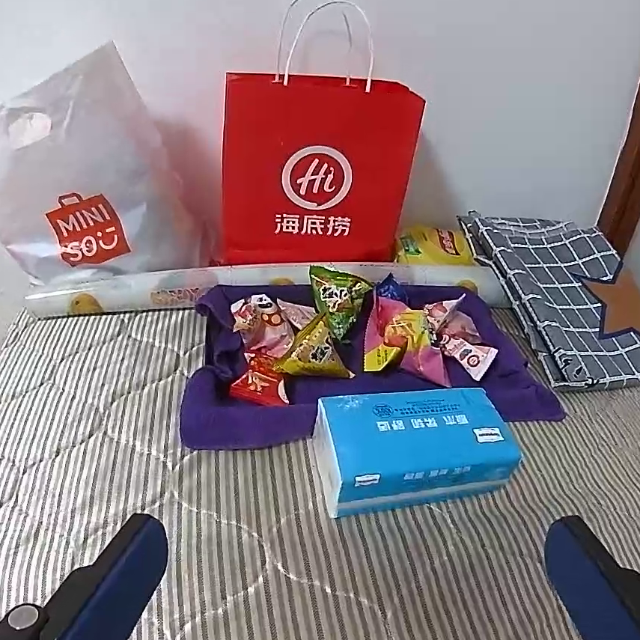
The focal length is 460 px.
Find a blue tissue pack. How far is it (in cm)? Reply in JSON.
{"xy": [386, 450], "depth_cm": 34.1}
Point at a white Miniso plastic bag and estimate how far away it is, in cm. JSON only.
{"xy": [83, 191], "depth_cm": 41.1}
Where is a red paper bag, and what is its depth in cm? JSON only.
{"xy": [316, 153], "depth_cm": 49.2}
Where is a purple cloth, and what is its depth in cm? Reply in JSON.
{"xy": [215, 421], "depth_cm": 37.8}
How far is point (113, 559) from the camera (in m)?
0.083
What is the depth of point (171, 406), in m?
0.422
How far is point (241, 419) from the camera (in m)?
0.380
